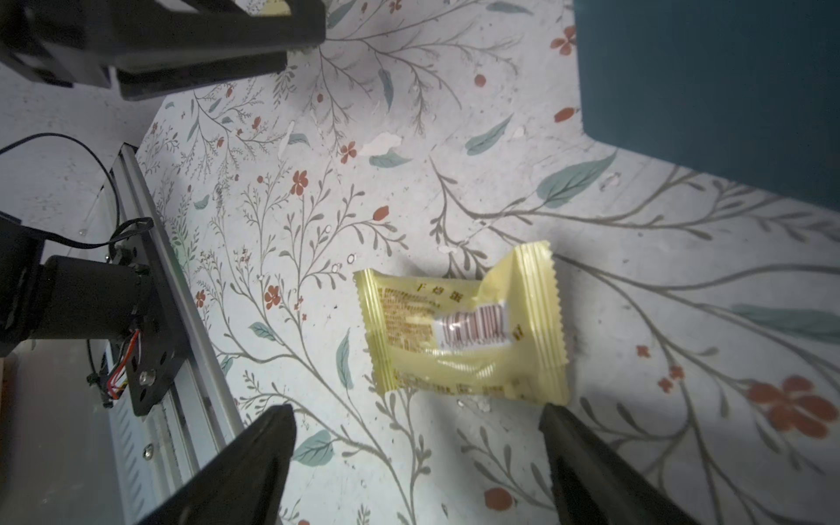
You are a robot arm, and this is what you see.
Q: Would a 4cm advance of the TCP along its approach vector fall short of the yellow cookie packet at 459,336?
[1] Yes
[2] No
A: 2
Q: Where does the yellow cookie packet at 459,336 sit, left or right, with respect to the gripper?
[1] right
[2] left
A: 1
